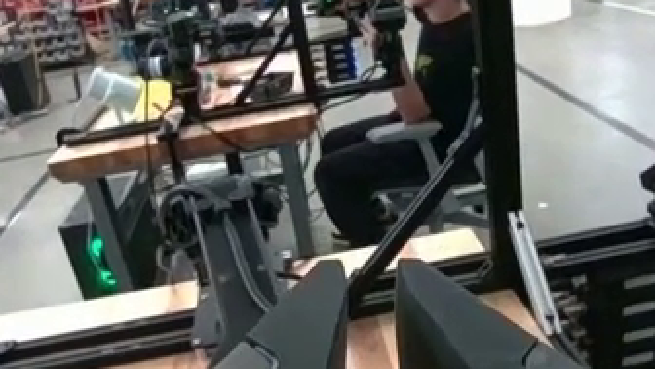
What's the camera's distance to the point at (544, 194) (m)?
Maybe 3.044 metres.

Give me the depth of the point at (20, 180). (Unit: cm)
Maybe 452.6 centimetres.

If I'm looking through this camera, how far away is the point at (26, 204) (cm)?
Approximately 402.6 centimetres.

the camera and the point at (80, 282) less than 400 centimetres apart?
Yes

